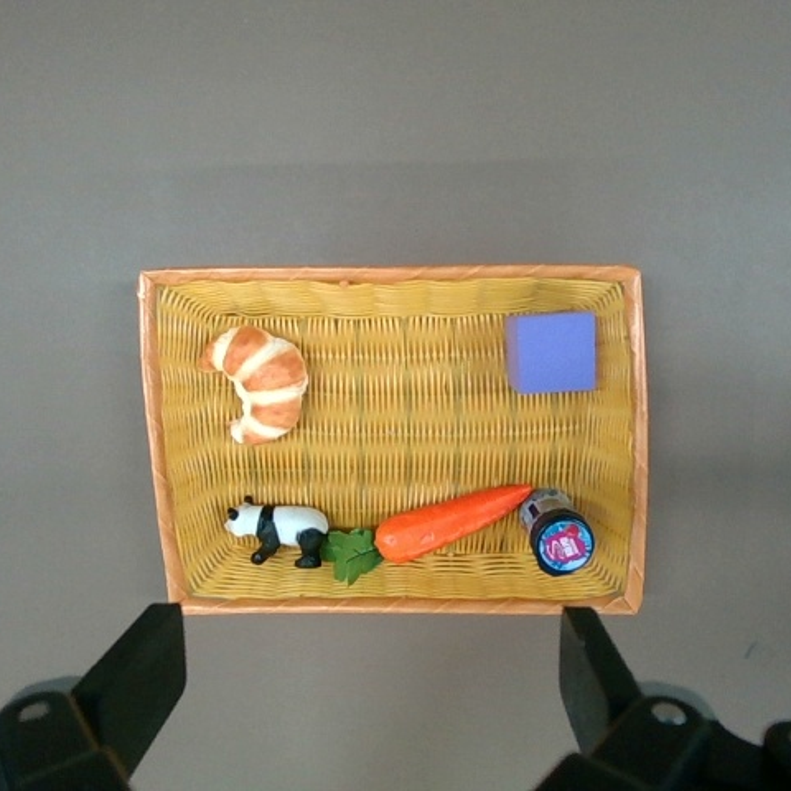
Can you estimate how long the basket is? approximately 39.8cm
How broad is the basket? approximately 27.8cm
How far does the camera sit from the basket? approximately 57.2cm
